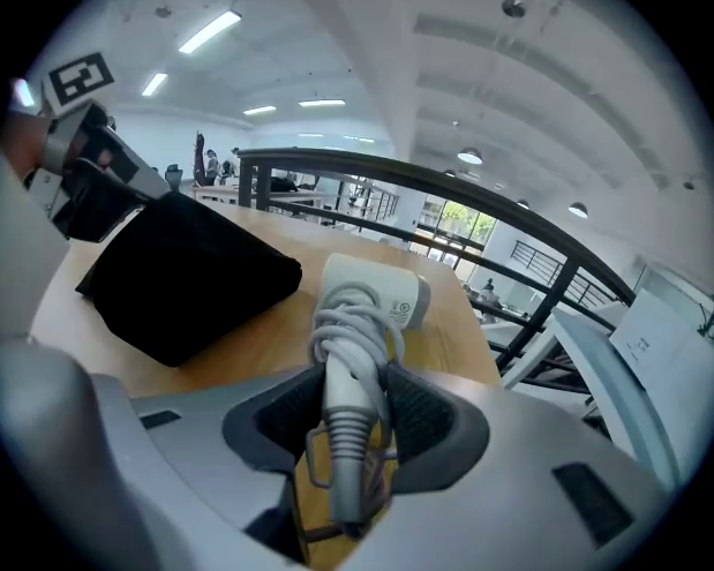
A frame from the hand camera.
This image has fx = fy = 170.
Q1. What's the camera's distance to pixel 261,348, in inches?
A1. It's roughly 6.0in from the lens.

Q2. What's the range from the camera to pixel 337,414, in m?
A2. Its depth is about 0.079m.

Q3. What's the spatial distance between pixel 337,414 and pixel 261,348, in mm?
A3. Roughly 112mm.

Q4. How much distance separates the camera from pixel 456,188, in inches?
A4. Somewhere near 18.0in.

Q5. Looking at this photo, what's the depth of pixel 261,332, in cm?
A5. 16.9cm.

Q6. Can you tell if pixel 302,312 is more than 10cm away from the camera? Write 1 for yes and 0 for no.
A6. 1

